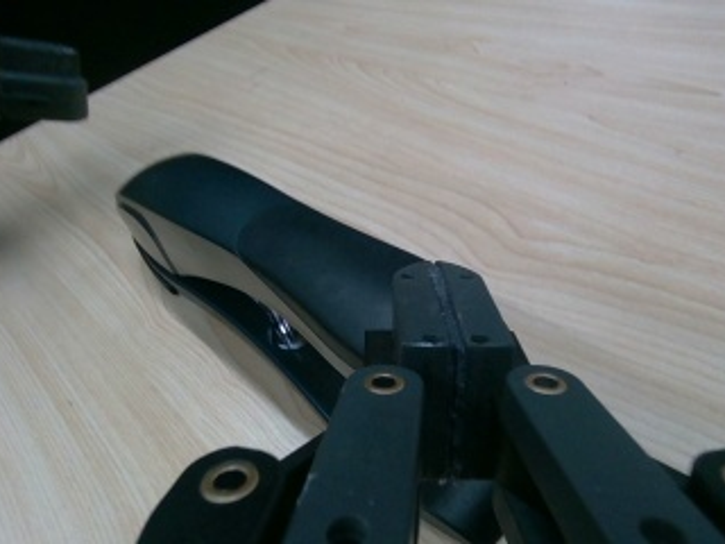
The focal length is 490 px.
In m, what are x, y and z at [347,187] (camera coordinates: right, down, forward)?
(-0.008, -0.051, 0.296)

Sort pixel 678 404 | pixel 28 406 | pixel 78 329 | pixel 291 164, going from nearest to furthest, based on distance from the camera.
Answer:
pixel 678 404 < pixel 28 406 < pixel 78 329 < pixel 291 164

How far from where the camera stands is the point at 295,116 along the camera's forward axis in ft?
1.22

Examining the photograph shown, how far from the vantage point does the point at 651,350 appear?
0.18m

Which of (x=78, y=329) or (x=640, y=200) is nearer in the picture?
(x=640, y=200)

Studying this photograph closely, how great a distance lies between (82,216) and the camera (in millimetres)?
340

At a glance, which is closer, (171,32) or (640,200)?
(640,200)

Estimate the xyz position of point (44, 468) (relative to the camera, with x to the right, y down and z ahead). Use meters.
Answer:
(-0.130, 0.081, 0.209)

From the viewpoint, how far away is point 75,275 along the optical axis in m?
0.30

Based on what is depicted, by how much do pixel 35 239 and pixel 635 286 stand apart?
1.168ft

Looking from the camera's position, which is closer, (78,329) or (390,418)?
(390,418)

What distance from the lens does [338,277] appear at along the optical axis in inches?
6.16

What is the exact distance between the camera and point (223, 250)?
184 mm

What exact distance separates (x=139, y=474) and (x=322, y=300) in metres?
0.11

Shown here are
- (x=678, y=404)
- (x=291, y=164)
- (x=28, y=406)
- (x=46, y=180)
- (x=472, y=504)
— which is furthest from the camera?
(x=46, y=180)

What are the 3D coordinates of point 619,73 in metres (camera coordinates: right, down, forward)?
(0.170, -0.131, 0.314)

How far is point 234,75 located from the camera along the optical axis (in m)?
0.45

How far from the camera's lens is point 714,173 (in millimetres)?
235

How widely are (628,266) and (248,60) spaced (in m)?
0.39

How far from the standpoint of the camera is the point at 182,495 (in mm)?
54

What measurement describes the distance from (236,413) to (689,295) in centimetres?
19.1

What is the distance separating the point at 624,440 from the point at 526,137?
26.4 centimetres

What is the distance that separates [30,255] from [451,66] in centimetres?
31.7
